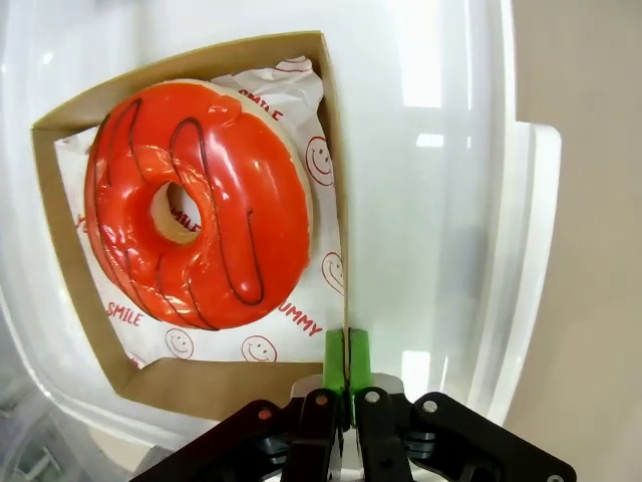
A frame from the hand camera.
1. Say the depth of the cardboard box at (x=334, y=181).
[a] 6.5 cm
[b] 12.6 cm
[b]
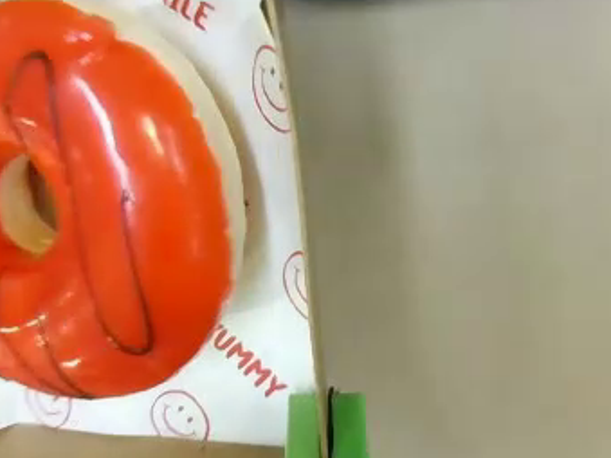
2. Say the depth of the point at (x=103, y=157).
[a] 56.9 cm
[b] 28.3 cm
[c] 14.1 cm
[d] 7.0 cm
[c]
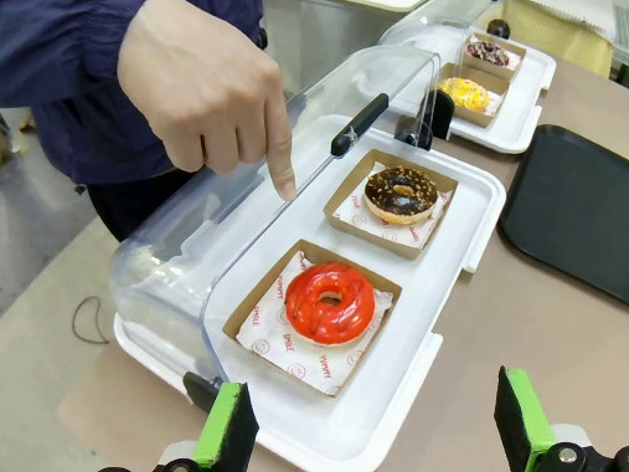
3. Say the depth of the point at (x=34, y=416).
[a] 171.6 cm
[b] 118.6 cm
[b]
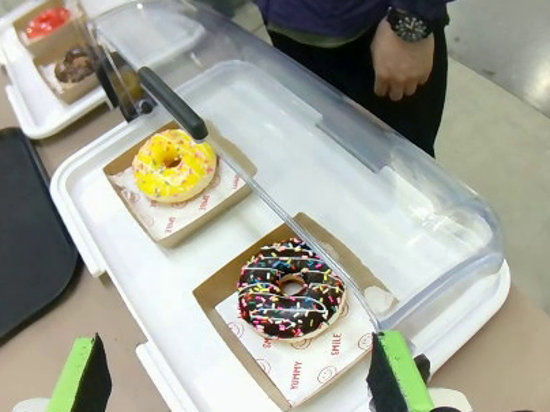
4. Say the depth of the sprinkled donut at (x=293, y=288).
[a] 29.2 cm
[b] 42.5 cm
[b]
